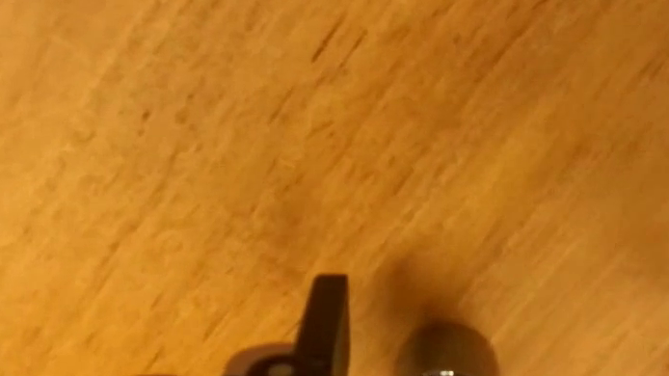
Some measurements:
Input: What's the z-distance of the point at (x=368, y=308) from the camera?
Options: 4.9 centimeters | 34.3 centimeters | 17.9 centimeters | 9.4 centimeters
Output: 17.9 centimeters
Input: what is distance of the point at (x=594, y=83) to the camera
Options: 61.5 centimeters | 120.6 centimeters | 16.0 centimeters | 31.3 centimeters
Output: 16.0 centimeters
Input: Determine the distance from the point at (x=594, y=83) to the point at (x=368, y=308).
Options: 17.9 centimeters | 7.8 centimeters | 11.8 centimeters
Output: 7.8 centimeters
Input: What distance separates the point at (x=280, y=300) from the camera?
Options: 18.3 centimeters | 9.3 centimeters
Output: 18.3 centimeters
